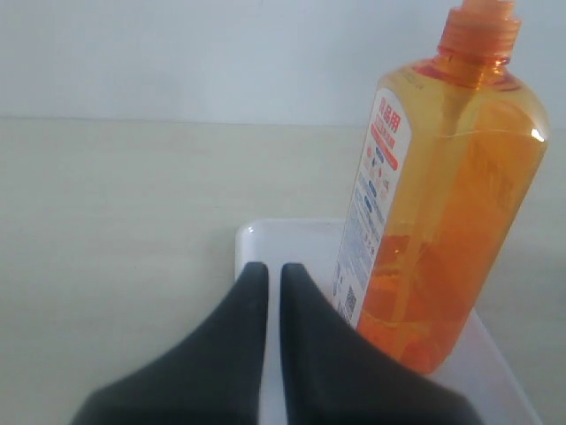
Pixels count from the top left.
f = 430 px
| camera-to-orange soap bottle near (450, 222) distance | 25 cm. |
| real distance the orange soap bottle near (450, 222) to the surface at (79, 253) | 32 cm. |
| the white label near (371, 195) distance from the surface at (409, 147) | 5 cm. |
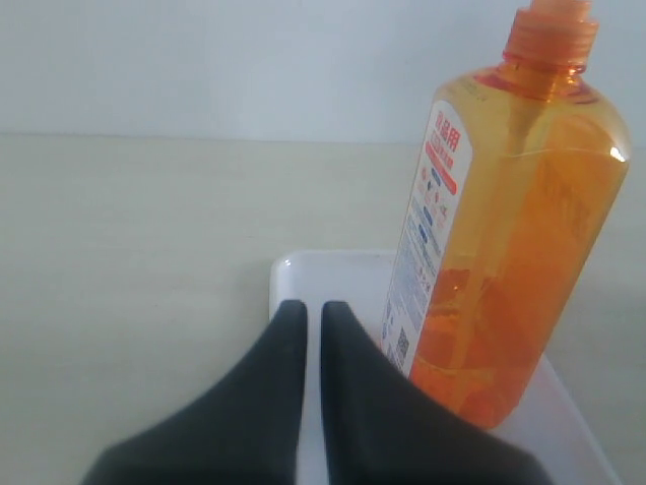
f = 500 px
| camera-to-tray near (334, 275) distance | 44 cm. |
| real distance the bottle near (517, 254) to the surface at (243, 305) | 23 cm. |
| the tray near (334, 275) distance from the surface at (581, 353) | 20 cm. |
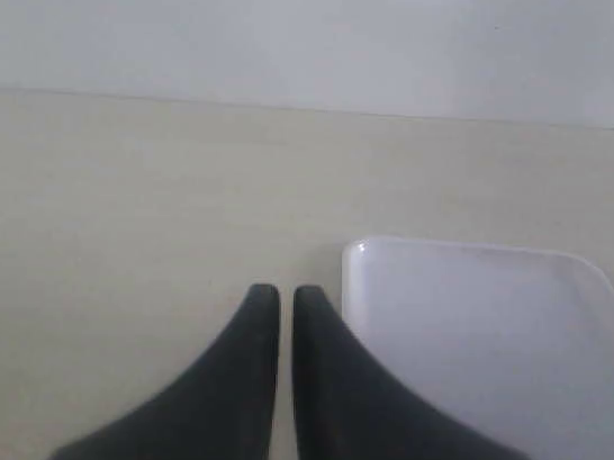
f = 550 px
| camera-to-tray near (488, 345) distance | 37 cm. |
| real distance the surface at (544, 316) to the tray near (488, 345) | 6 cm. |
| the surface at (597, 189) distance from the surface at (567, 407) | 28 cm. |
